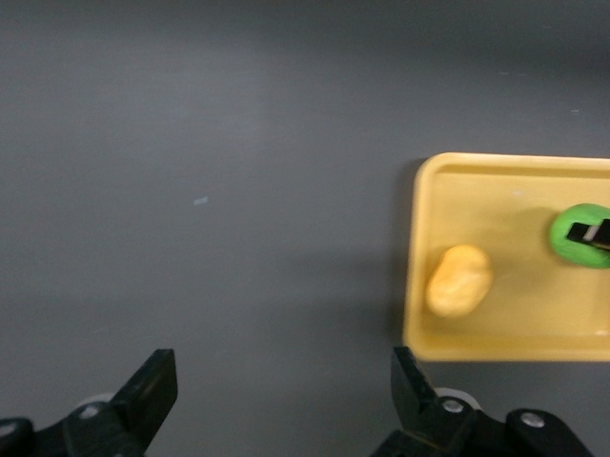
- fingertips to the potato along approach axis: 27.3 centimeters
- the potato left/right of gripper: right
